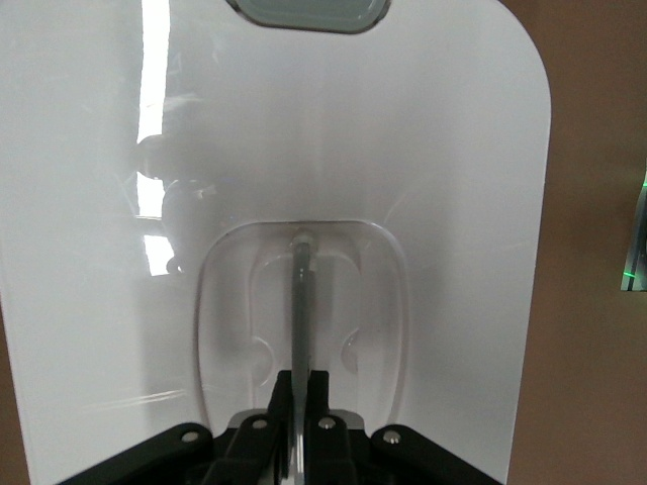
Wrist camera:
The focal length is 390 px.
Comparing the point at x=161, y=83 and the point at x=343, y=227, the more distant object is the point at x=343, y=227.
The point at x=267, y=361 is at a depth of 19 centimetres.
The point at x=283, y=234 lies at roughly 19 centimetres from the camera.
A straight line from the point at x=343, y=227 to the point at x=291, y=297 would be 4 centimetres long.
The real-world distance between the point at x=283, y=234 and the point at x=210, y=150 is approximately 5 centimetres.
